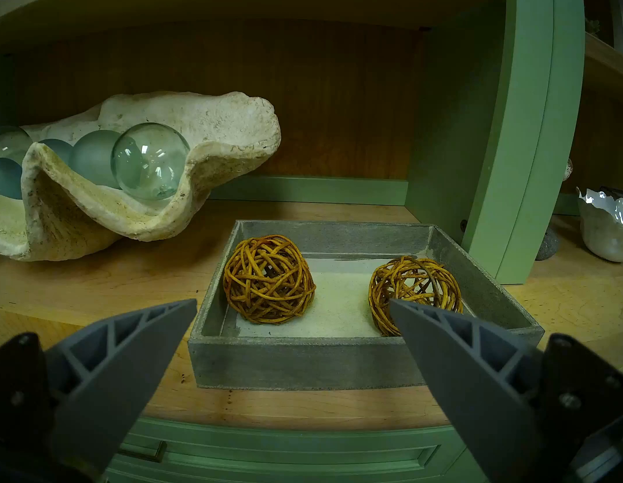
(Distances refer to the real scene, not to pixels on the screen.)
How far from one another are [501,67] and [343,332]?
30.6 cm

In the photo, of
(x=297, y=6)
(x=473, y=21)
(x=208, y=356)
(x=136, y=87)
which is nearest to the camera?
(x=208, y=356)

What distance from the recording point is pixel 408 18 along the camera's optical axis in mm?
391

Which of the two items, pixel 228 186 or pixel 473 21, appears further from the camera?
pixel 228 186

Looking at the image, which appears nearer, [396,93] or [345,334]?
[345,334]

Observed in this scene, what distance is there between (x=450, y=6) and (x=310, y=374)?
0.44m

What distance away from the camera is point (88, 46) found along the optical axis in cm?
42.5

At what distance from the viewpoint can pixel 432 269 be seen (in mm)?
241

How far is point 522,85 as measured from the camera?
9.49 inches

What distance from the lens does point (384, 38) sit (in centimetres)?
46.3

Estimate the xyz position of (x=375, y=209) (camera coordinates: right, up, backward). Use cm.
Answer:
(13.1, 6.5, -57.2)

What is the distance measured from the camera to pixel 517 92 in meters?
0.24

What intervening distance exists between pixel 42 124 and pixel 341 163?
60.5 centimetres

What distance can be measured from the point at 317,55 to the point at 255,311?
46.1cm

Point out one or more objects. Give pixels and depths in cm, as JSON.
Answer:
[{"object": "grey tray", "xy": [304, 363], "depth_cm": 19.7}]

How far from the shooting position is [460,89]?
364mm

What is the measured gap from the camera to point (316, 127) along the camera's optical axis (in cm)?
53.4

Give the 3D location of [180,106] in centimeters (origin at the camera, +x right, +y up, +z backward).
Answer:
(-18.6, 19.1, -36.8)
